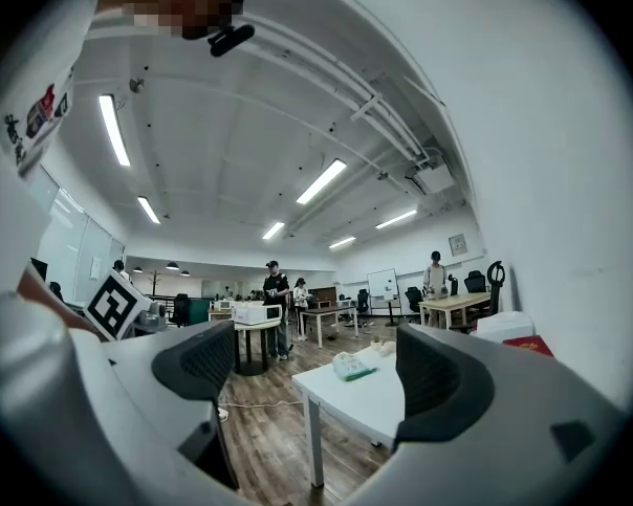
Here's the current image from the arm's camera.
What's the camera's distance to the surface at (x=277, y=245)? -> 621.2 centimeters
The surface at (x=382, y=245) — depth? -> 597.1 centimeters
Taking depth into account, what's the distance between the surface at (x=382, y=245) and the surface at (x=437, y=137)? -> 443.3 centimeters
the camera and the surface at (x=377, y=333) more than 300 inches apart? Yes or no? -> no
